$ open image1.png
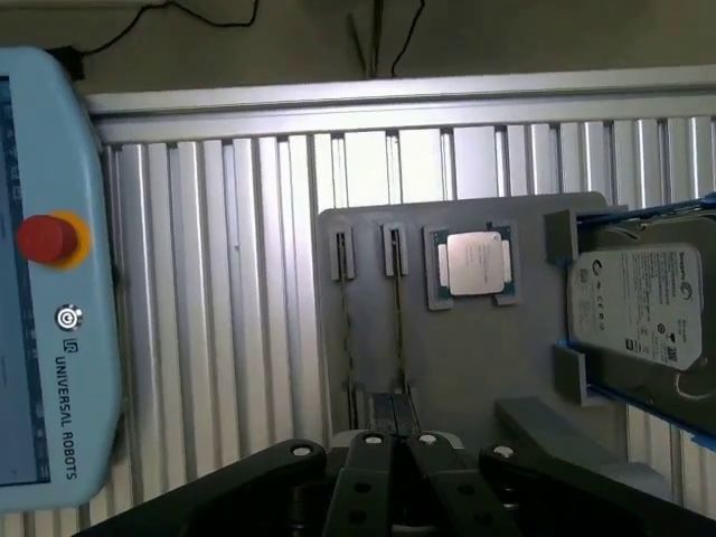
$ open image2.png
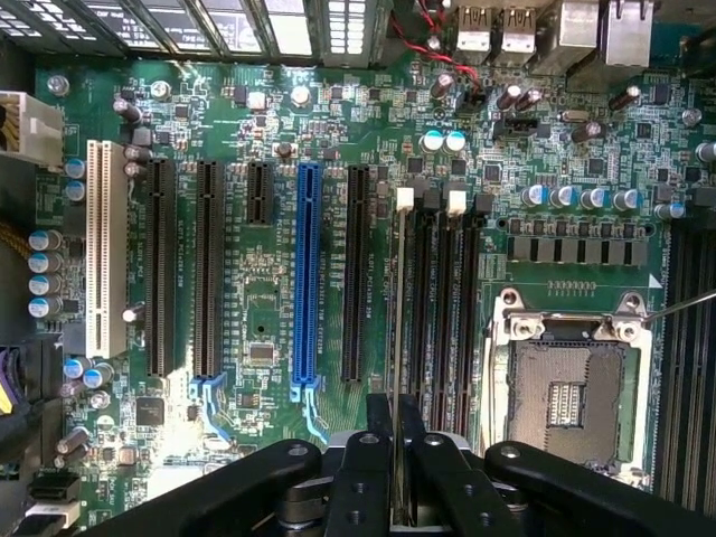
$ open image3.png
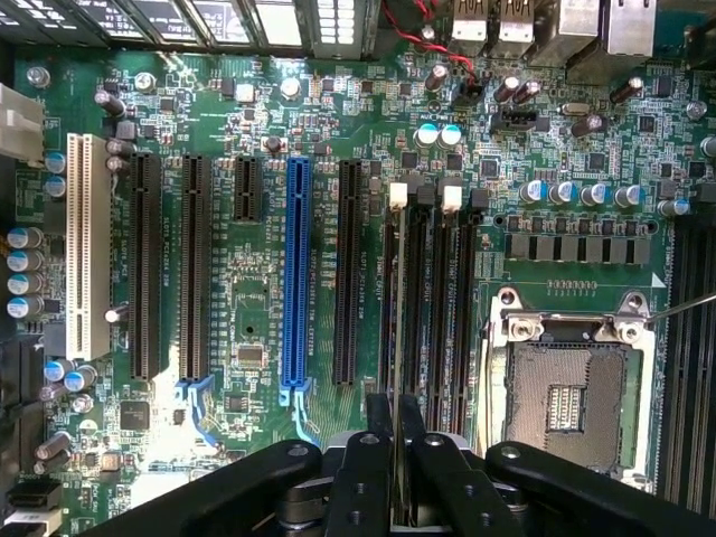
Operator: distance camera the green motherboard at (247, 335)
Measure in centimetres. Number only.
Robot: 18.4
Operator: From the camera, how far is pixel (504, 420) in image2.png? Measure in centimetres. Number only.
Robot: 19.4
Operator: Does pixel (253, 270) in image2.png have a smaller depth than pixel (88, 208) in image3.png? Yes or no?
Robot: No.
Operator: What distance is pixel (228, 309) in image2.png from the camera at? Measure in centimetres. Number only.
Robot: 19.0
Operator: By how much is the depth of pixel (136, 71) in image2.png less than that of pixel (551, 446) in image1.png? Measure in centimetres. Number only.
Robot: 4.2
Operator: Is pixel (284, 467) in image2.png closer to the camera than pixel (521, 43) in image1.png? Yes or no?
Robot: Yes.
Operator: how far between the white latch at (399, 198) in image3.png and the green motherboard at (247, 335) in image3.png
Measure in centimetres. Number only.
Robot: 8.4
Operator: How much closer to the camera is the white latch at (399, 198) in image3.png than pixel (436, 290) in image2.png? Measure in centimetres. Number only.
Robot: 2.5
